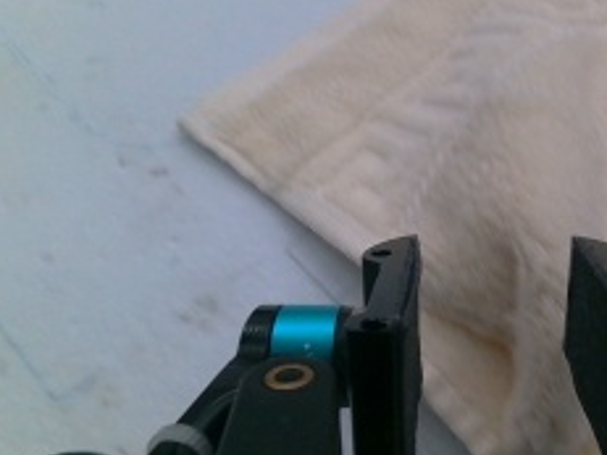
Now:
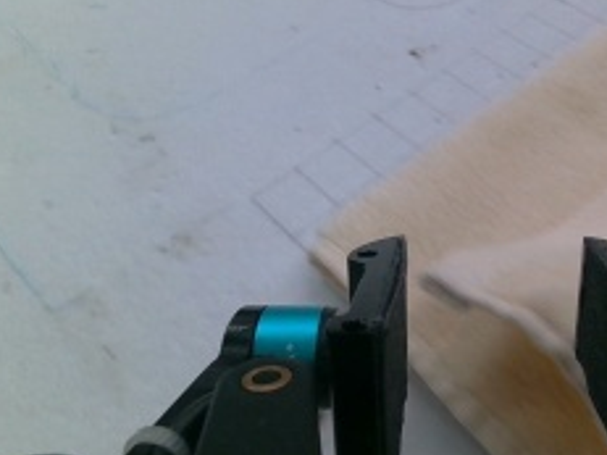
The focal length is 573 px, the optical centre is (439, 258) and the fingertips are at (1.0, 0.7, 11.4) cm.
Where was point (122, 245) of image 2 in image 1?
[135, 312]
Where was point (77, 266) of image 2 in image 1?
[84, 340]
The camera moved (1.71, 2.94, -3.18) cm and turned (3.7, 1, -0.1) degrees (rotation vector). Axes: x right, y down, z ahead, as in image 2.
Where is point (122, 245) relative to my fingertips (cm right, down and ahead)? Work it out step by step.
Match in image 1: (135, 312)
Lens distortion: small
With the camera's turn undone = (135, 312) rotated by (-3.7, -1, 0.1) degrees = (119, 350)
Disparity in y = 350 - 245 = 105 px
Pixels from centre = 350 - 258 = 92 px
Depth = (focal length × move down - pixels from centre × move ahead) / disparity = (573 × 2.94 - 92 × (-3.18)) / 105 = (1684.62 - (-292.56)) / 105 = 1977.18 / 105 = 18.8 cm
Right of the camera = (x - centre x) × depth / focal length = (122 - 439) × 18.8 / 573 = -10.4 cm
Down from the camera = (y - centre y) × depth / focal length = (245 - 258) × 18.8 / 573 = -0.4 cm
From the fingertips = (right, down, depth) - fingertips = (-10.4, -0.4, 18.8) - (1.0, 0.7, 11.4) = (-11.4, -1.1, 7.4) cm
Would closing now pinch that exact spot? no
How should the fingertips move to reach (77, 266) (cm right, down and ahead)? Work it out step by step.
Match in image 1: (84, 340)
Lens distortion: small
With the camera's turn undone = (84, 340) rotated by (-3.7, -1, 0.1) degrees = (66, 379)
Disparity in y = 379 - 266 = 113 px
Pixels from centre = 379 - 258 = 121 px
Depth = (focal length × move down - pixels from centre × move ahead) / disparity = (573 × 2.94 - 121 × (-3.18)) / 113 = (1684.62 - (-384.78)) / 113 = 2069.4 / 113 = 18.3 cm
Right of the camera = (x - centre x) × depth / focal length = (77 - 439) × 18.3 / 573 = -11.6 cm
Down from the camera = (y - centre y) × depth / focal length = (266 - 258) × 18.3 / 573 = 0.3 cm
From the fingertips = (right, down, depth) - fingertips = (-11.6, 0.3, 18.3) - (1.0, 0.7, 11.4) = (-12.6, -0.4, 6.9) cm
Would closing now pinch that exact spot? no
